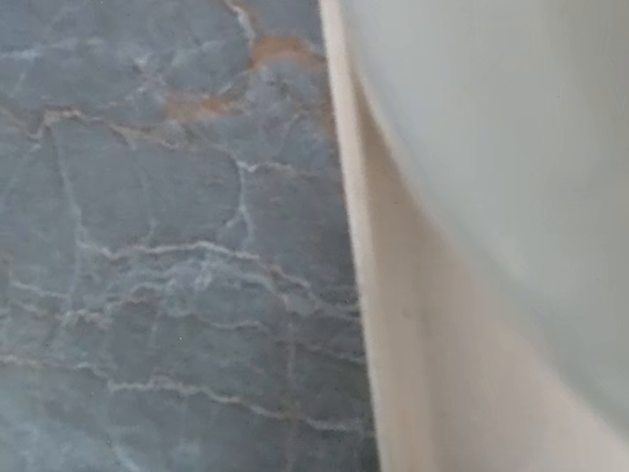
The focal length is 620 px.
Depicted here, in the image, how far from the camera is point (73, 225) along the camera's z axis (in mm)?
108

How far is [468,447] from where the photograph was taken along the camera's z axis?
0.325ft

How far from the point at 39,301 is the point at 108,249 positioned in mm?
14

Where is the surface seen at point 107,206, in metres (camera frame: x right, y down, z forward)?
(-0.034, -0.005, 0.107)

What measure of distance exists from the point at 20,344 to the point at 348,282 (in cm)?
5.5

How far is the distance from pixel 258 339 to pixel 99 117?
0.144ft

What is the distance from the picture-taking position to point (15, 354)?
0.109 meters

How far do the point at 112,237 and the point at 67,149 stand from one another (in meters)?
0.016

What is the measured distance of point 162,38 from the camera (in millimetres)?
106

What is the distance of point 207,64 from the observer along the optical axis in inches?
4.15

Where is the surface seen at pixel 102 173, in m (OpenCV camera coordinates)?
(-0.035, -0.010, 0.107)

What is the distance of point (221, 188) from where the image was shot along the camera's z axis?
106 millimetres

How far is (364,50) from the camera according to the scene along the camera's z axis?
10.1 cm

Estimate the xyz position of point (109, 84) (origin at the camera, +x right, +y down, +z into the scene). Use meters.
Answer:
(-0.034, -0.024, 0.107)

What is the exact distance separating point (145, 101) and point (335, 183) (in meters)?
0.035

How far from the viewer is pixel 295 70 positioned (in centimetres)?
10.4

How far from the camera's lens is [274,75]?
10.4cm

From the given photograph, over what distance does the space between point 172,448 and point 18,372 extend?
0.028 m
